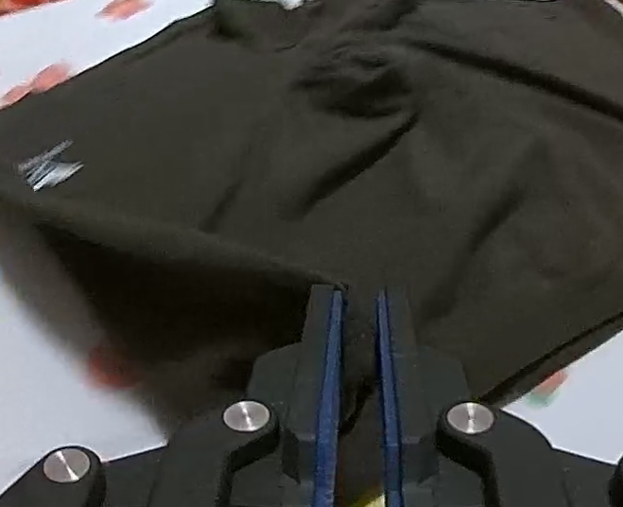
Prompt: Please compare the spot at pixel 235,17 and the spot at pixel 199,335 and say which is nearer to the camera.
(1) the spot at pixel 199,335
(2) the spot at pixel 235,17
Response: 1

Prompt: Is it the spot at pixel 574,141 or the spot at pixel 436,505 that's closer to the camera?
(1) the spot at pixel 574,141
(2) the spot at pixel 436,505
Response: 2

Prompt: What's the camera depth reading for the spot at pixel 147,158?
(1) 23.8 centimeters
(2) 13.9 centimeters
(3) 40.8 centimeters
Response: 1

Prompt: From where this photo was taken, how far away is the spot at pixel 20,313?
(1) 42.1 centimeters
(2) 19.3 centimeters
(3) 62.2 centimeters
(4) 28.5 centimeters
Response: 2

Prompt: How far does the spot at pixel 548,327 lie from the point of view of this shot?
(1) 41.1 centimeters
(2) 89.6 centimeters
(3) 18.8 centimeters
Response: 3

